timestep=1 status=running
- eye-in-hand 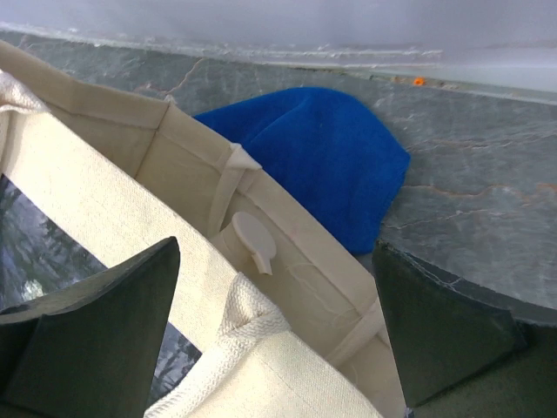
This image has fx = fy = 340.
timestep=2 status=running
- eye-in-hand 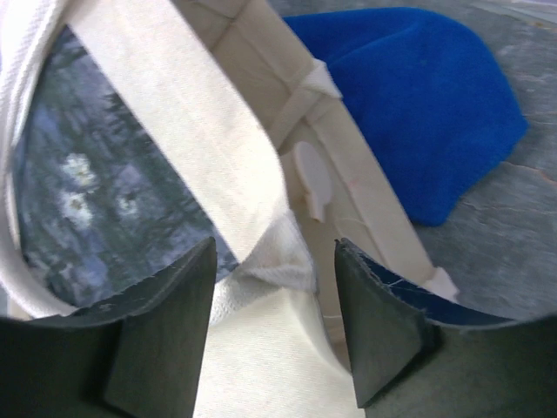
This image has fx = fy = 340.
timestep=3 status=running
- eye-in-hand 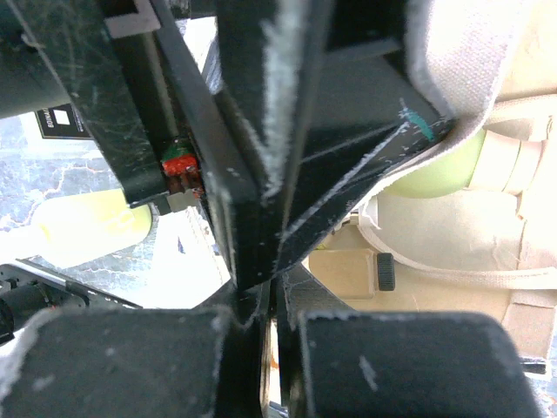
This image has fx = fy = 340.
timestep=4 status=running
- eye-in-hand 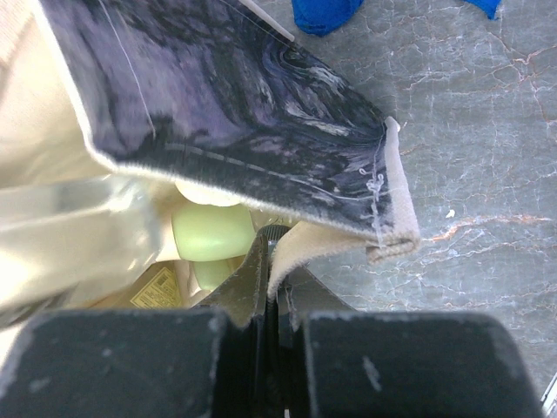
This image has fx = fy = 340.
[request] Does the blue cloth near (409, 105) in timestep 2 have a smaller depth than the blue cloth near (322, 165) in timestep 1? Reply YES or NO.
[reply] YES.
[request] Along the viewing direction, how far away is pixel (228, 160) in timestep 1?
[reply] 30.3 cm.
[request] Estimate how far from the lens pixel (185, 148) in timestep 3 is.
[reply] 8.3 cm.
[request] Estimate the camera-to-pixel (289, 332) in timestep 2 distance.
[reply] 17.8 cm.
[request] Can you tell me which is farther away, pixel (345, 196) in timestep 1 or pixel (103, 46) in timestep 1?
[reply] Pixel (103, 46) in timestep 1.
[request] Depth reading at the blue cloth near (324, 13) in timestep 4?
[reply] 32.8 cm.
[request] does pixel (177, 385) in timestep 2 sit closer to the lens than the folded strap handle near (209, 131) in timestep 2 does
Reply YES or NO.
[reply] YES.
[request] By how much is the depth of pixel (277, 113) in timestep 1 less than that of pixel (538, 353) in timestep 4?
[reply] 8.5 cm.
